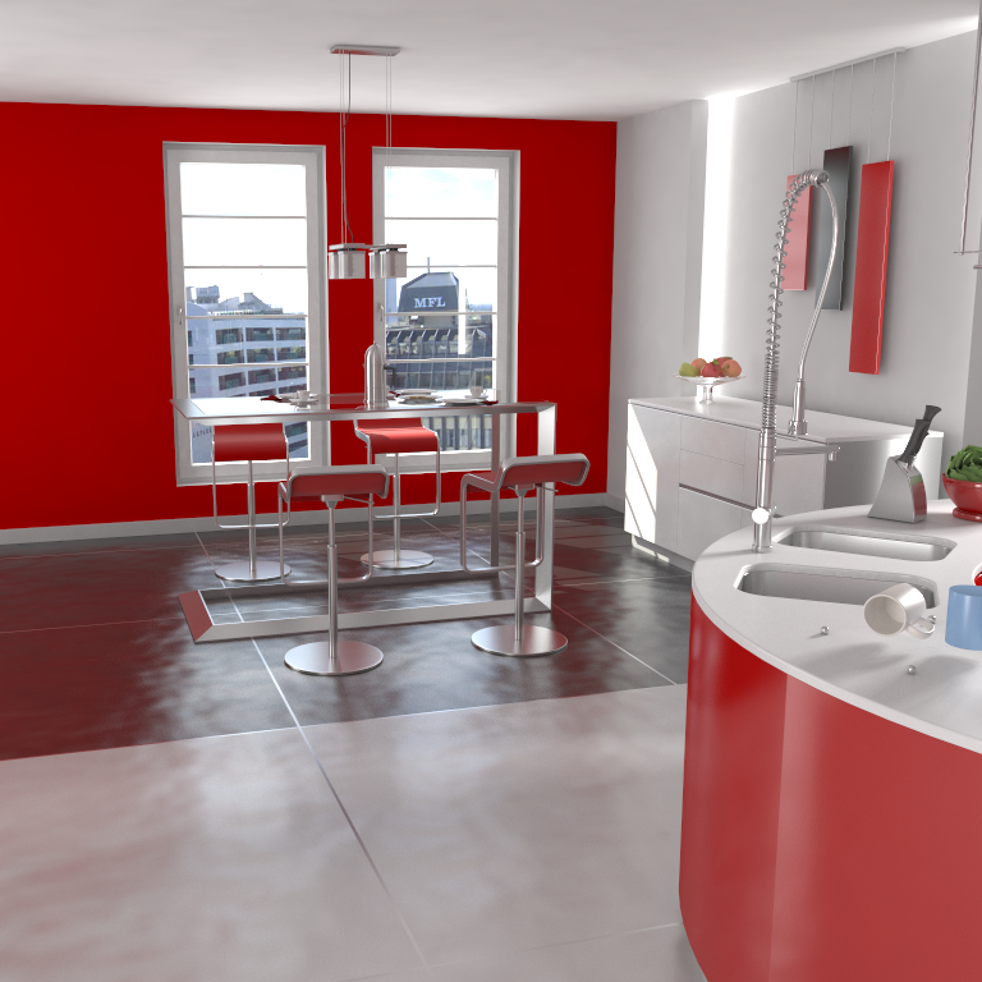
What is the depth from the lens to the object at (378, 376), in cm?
538.6
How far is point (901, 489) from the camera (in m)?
3.175
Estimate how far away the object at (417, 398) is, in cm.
545.1
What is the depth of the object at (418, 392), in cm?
574.5
